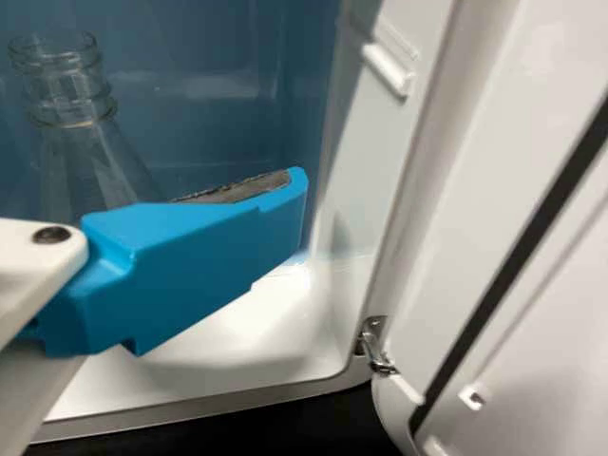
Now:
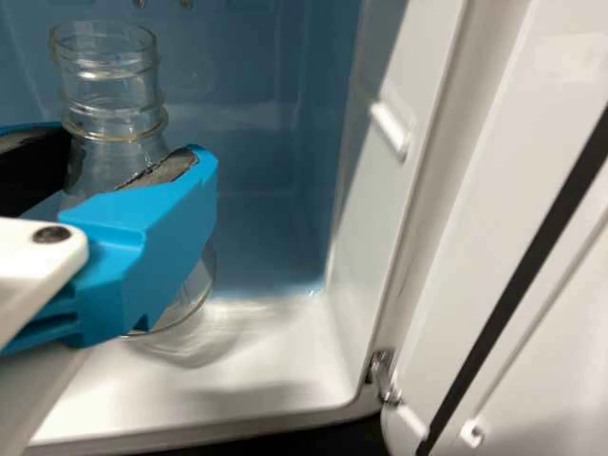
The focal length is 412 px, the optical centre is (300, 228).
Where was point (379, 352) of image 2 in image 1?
[370, 321]
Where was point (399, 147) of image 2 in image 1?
[398, 86]
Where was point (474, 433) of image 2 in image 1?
[473, 399]
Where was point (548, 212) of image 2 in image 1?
[572, 147]
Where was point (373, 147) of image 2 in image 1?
[367, 92]
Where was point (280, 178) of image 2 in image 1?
[259, 147]
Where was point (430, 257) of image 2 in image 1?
[430, 213]
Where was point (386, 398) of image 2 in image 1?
[377, 366]
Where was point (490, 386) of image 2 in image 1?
[493, 348]
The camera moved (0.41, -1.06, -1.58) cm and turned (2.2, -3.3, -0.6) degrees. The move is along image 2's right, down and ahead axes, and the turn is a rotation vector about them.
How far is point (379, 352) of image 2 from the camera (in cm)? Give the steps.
Match in image 1: (370, 321)
Lens distortion: small
With the camera's turn undone = (370, 321) rotated by (-2.2, 3.3, 0.6) degrees = (394, 340)
Shift in x = 394 - 379 = 15 px
Pixels from centre = 394 - 300 = 94 px
Depth = (focal length * move right - pixels from centre * move ahead) / shift = (412 * 0.41 - 94 * (-1.58)) / 15 = (168.92 - (-148.52)) / 15 = 317.44 / 15 = 21.2 cm
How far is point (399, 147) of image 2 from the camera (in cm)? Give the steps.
Match in image 1: (398, 86)
Lens distortion: small
With the camera's turn undone = (398, 86) rotated by (-2.2, 3.3, 0.6) degrees = (423, 103)
Shift in y = 103 - 147 = -44 px
Pixels from centre = 103 - 228 = -125 px
Depth = (focal length * move down - pixels from centre * move ahead) / shift = (412 * (-1.06) - (-125) * (-1.58)) / (-44) = (-436.72 - 197.5) / (-44) = -634.22 / (-44) = 14.4 cm
